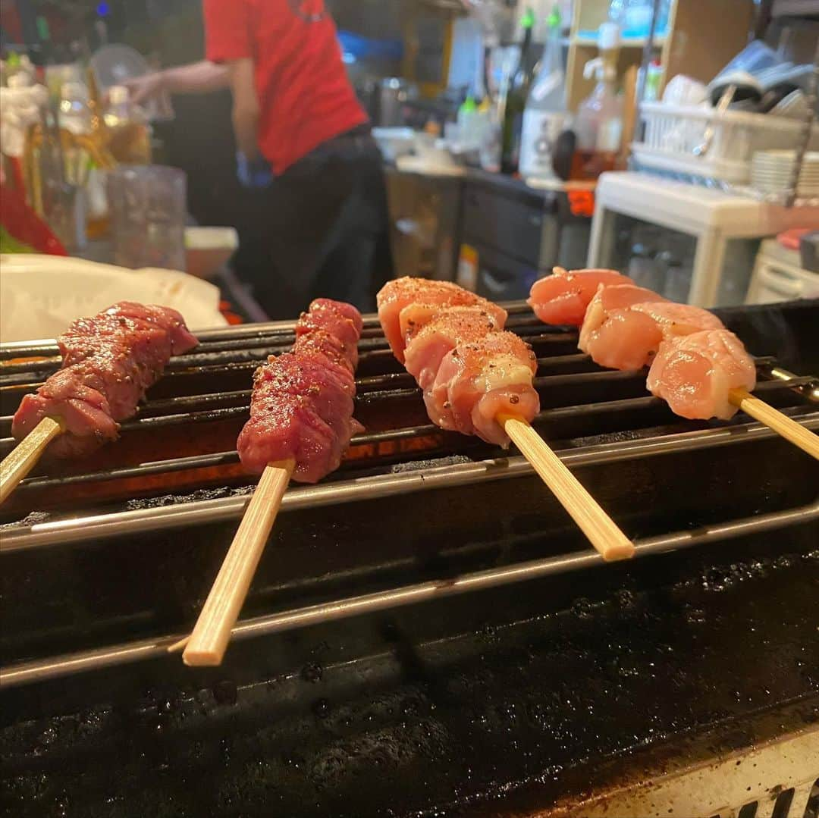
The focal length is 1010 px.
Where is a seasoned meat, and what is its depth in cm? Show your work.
Position in the image: (103, 374)
Opposite edges: (18, 439), (174, 309)
Size in pixels = √((174 − 18)² + (439 − 309)²) = 203 px
Real size ≈ 7.0 cm
Depth = focal length × real size ÷ size in pixels = 1010 × 7.0 ÷ 203 = 34.8 cm
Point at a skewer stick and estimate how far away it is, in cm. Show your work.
Position in the image: (236, 569)
Opposite edges: (196, 665), (287, 459)
Size in pixels = √((287 − 196)² + (665 − 459)²) = 225 px
Real size ≈ 5.8 cm
Depth = focal length × real size ÷ size in pixels = 1010 × 5.8 ÷ 225 = 26.0 cm
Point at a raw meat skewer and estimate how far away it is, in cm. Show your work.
Position in the image: (284, 451)
Opposite edges: (198, 665), (343, 304)
Size in pixels = √((343 − 198)² + (665 − 304)²) = 389 px
Real size ≈ 12.1 cm
Depth = focal length × real size ÷ size in pixels = 1010 × 12.1 ÷ 389 = 31.4 cm
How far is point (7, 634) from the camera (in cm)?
31.1
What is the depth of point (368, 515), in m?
0.327
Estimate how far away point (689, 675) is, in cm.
33.3
